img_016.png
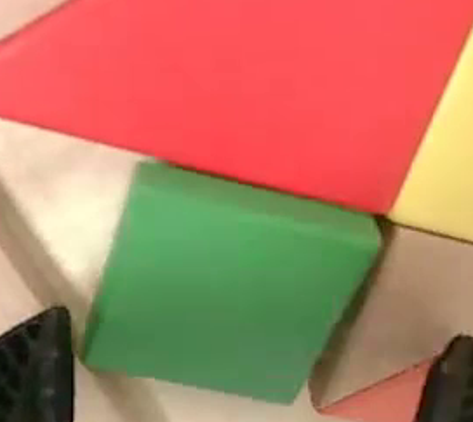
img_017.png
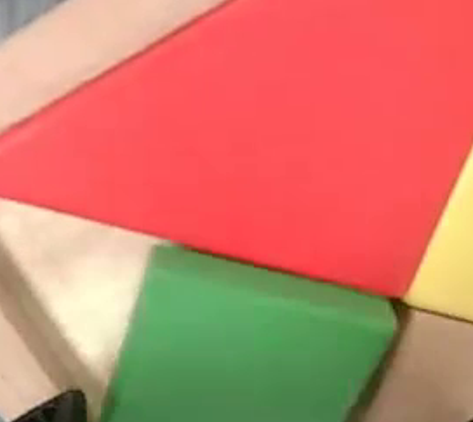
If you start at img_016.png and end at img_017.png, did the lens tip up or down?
up
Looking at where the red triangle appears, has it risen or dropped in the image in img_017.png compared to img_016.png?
dropped
